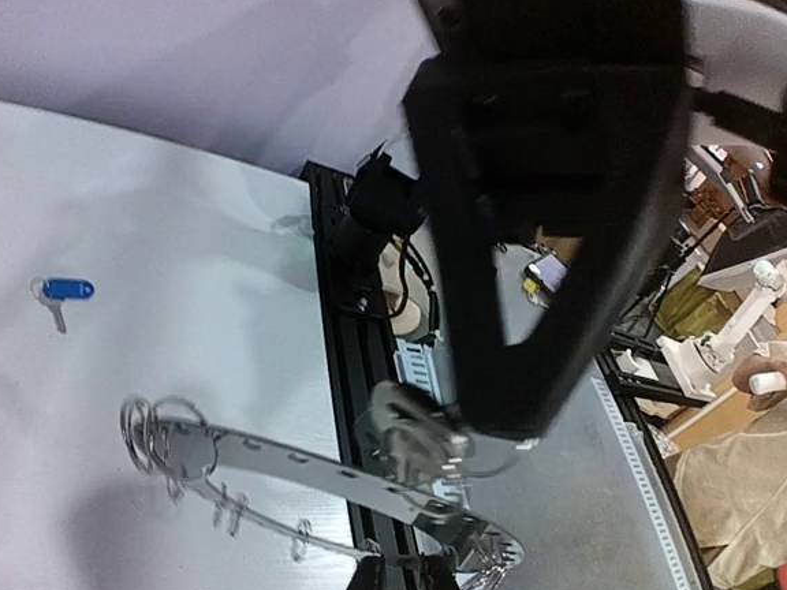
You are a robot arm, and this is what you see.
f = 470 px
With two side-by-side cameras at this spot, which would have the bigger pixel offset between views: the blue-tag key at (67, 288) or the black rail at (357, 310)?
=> The blue-tag key
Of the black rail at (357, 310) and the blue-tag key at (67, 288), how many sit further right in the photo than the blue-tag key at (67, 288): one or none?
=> One
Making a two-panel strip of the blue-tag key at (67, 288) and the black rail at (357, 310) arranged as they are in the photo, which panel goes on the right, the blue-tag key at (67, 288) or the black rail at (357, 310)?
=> The black rail
